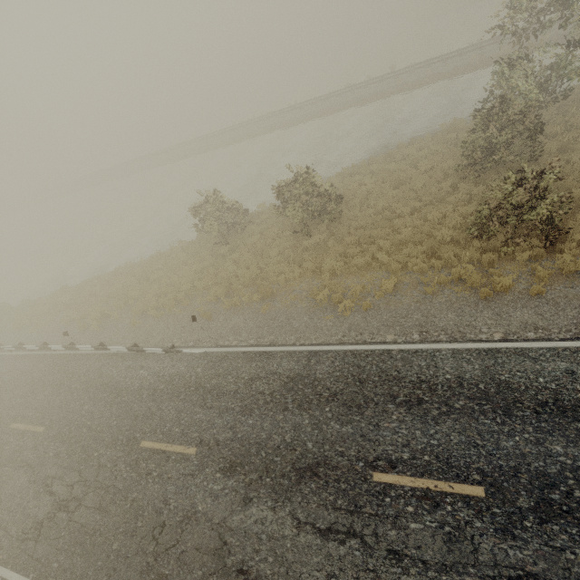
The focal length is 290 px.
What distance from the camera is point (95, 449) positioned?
392 inches

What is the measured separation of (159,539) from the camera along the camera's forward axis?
743 centimetres

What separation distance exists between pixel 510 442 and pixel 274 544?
577 cm

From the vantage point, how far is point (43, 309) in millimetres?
18906

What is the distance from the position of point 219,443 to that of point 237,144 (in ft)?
110

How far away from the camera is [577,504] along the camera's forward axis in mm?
5469

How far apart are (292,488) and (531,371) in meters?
6.69

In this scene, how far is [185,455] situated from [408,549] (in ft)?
20.5

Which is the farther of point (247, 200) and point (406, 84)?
point (406, 84)

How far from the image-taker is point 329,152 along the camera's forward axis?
23.1 m

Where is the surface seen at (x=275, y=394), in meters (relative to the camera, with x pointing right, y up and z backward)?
(-0.47, -3.32, -9.19)

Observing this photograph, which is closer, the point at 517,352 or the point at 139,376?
the point at 517,352

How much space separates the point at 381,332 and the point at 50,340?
18.1 m

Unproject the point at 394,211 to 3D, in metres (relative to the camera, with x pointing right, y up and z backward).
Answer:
(5.18, 3.88, -14.35)

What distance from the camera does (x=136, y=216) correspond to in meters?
28.7

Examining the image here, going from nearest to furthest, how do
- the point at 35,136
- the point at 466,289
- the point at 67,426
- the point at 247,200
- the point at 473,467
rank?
the point at 473,467, the point at 466,289, the point at 67,426, the point at 247,200, the point at 35,136

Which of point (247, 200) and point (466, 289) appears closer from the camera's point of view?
point (466, 289)

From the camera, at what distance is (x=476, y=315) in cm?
906

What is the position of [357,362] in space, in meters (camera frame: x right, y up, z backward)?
(2.11, -2.28, -9.06)

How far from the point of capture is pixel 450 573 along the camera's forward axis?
541 cm

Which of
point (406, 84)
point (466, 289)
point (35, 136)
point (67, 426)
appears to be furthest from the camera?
point (35, 136)

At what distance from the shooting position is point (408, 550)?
5797 mm
